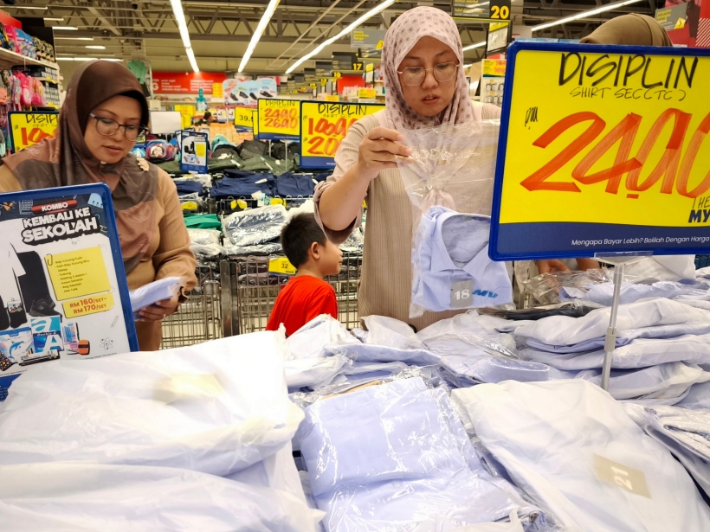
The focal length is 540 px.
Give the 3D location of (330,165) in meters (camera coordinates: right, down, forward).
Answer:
(-0.23, -0.90, 4.93)

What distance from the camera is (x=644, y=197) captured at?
1.18 meters

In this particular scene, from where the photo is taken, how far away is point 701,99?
3.79 ft

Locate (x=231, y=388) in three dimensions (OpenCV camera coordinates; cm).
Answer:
(-20, 20, 85)

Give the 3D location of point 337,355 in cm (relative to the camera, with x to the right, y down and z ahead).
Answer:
(-4, 20, 123)

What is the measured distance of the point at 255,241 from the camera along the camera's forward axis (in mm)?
3226

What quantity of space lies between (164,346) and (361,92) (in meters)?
12.2

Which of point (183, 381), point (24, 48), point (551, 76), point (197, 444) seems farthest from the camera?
point (24, 48)

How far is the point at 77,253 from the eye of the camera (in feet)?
3.39

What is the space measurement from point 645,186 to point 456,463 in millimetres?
712

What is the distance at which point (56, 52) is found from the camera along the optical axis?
2732 cm

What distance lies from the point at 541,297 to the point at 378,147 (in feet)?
2.52

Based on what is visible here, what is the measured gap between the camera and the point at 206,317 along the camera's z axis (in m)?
3.14

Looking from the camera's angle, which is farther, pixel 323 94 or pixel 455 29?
pixel 323 94

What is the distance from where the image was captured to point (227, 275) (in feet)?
10.2

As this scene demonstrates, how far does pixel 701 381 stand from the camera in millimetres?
1250

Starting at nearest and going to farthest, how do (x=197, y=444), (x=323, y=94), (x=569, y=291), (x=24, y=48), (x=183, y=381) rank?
(x=197, y=444), (x=183, y=381), (x=569, y=291), (x=24, y=48), (x=323, y=94)

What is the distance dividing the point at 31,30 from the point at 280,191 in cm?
778

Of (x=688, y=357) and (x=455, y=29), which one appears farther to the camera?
(x=455, y=29)

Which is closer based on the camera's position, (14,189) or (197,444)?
(197,444)

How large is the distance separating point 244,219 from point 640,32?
2467 mm

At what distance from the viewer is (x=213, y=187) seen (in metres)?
5.34

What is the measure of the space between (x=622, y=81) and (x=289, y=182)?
4577 mm
